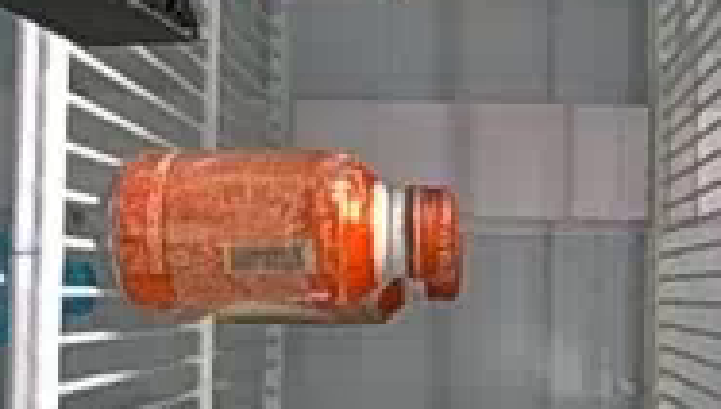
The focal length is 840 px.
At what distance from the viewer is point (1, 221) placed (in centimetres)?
64.4

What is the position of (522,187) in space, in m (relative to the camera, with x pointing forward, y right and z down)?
(0.604, 0.119, -0.013)

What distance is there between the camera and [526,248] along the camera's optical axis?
0.608 meters

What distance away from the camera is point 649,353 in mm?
581

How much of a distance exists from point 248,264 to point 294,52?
34.3cm

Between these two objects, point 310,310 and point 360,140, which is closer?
point 310,310

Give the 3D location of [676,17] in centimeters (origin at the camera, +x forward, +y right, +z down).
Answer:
(57.3, 22.2, -13.2)

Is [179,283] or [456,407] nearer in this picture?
[179,283]

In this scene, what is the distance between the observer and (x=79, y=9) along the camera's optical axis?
0.558ft

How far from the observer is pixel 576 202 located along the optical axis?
0.598 m

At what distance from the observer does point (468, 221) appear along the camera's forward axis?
610 millimetres

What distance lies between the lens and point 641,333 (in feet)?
1.935

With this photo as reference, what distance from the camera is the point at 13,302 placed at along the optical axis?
0.291 meters

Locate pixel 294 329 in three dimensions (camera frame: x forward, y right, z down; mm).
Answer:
(629, -46, 93)

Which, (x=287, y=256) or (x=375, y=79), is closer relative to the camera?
(x=287, y=256)

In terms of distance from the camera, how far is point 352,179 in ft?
1.087

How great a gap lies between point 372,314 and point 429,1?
1.144 feet

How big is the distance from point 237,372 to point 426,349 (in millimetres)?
135

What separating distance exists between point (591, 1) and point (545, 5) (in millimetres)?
35

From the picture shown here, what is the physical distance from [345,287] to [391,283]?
2.7 centimetres
